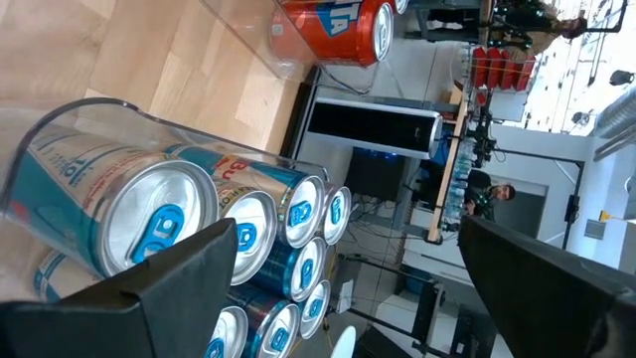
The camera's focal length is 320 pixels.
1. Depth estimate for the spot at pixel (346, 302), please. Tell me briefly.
3.12 metres or so.
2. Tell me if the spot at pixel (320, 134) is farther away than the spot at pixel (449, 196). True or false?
False.
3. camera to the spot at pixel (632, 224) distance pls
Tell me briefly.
It's about 2.97 metres away.
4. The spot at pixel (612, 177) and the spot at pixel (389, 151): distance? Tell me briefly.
Around 3.65 metres, point to point.
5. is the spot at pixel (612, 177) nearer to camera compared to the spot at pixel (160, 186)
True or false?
False.
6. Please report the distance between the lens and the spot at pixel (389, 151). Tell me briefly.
The camera is 1.19 metres from the spot at pixel (389, 151).
